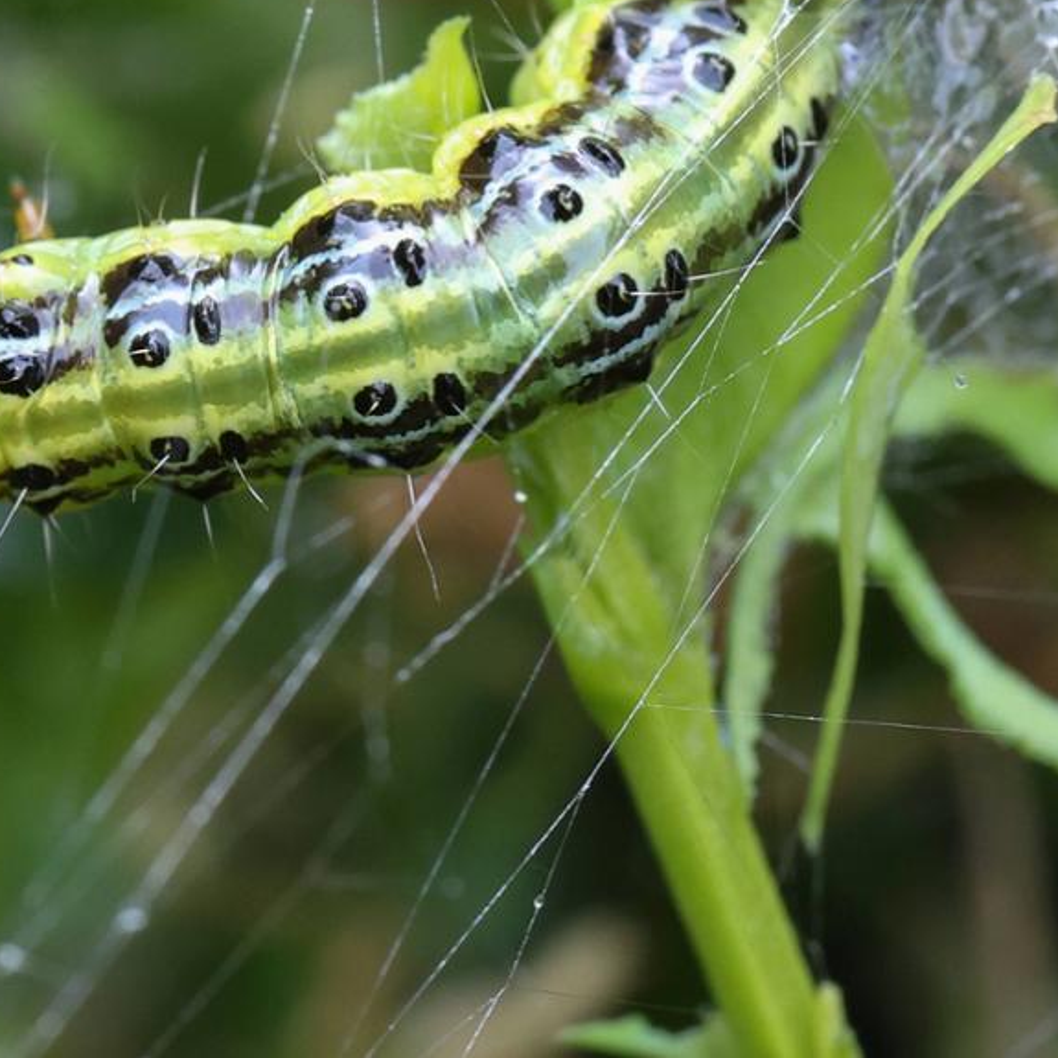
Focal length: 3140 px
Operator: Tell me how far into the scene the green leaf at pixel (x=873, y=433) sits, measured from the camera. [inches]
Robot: 2.3
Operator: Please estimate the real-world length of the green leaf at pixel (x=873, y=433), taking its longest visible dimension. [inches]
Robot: 0.6
